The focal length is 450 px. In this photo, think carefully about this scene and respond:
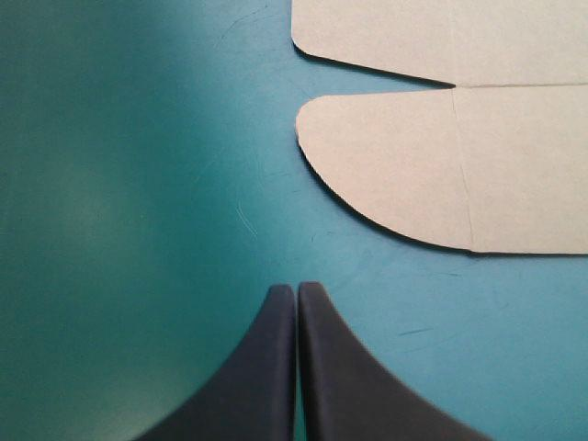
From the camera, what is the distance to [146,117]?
0.281 m

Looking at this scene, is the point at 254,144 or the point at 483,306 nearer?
the point at 483,306

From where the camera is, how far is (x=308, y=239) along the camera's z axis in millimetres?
242

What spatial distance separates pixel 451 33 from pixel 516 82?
0.050 metres

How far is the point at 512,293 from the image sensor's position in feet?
0.728

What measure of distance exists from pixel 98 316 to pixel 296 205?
4.64 inches

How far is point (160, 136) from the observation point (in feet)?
0.902

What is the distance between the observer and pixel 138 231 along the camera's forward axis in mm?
253

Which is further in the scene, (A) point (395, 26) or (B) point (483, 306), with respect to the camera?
(A) point (395, 26)

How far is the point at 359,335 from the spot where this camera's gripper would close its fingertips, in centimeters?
11.2

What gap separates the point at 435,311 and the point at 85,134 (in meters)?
0.225

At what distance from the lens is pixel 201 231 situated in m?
0.249

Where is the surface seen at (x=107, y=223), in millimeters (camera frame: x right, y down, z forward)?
(-103, 14, 256)

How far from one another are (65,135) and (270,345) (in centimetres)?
24.6

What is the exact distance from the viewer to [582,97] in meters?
0.259

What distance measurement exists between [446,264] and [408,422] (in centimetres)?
18.1

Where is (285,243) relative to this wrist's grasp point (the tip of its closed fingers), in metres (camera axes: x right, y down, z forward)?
(-0.004, -0.007, 0.122)

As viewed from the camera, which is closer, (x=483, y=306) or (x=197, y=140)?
(x=483, y=306)

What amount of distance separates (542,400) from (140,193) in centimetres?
22.6

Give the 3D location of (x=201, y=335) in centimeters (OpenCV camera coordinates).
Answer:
(-4.4, 6.9, 22.8)

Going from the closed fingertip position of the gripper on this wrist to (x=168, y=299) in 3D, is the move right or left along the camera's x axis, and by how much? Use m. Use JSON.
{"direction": "left", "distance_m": 0.065}

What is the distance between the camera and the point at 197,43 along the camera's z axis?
0.300 metres

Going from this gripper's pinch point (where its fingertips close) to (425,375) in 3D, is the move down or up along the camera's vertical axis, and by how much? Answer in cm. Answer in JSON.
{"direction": "down", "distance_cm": 5.1}

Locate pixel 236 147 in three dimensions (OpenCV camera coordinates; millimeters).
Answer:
(-32, -30, 267)

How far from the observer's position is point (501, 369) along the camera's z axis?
210 mm
